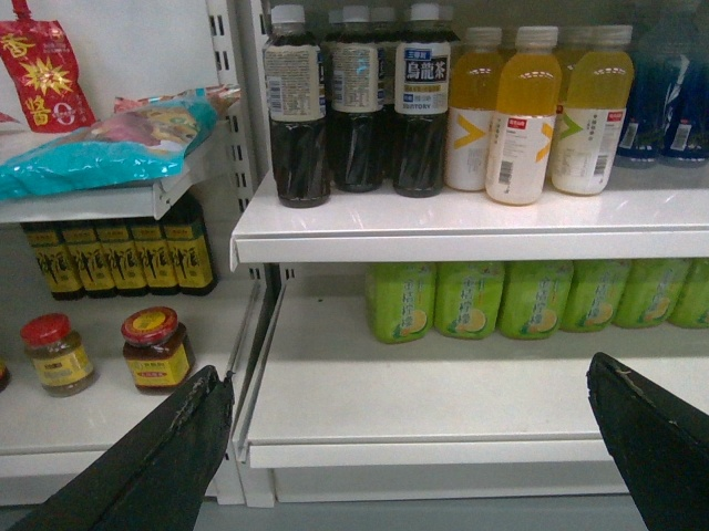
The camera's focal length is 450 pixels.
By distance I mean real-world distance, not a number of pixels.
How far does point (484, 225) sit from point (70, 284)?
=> 76.6 cm
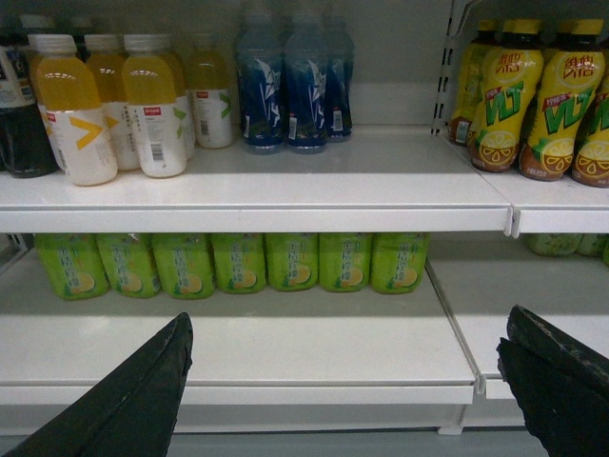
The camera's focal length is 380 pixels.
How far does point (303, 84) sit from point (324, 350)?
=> 43.7 cm
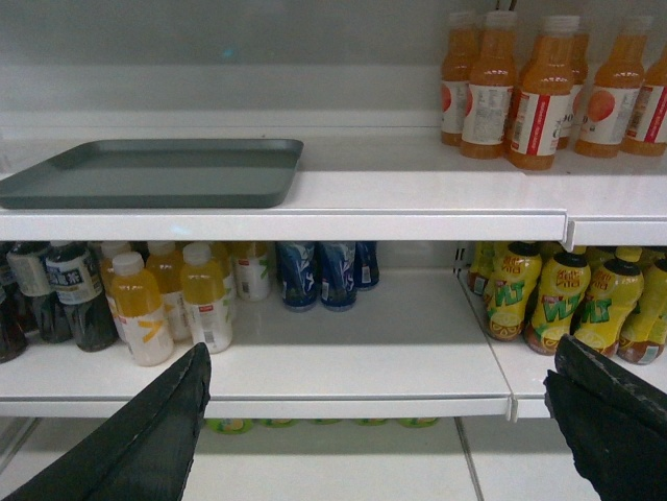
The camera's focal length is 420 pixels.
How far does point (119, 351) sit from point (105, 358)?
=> 2.3 cm
